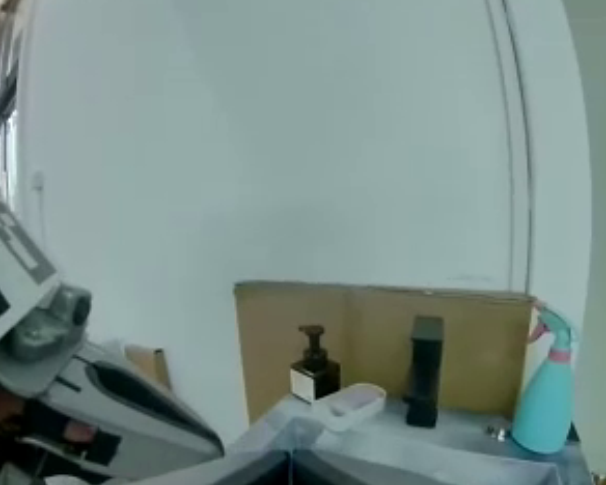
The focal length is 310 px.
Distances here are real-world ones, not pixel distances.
The spot at [256, 258] lies at a distance from the spot at [384, 67] of about 46.3 centimeters.
Depth-wise, the spot at [100, 144] exceeds the spot at [368, 411] by 56.0 centimeters.
The estimated depth of the spot at [202, 249] from the camera is 77.9 centimeters.
From where the picture was taken, the spot at [171, 208] is about 82.8 centimeters away.
Of the spot at [347, 284] and the spot at [256, 258], the one with the larger depth is the spot at [256, 258].
The camera is separated from the spot at [384, 67] by 54.6 centimeters.
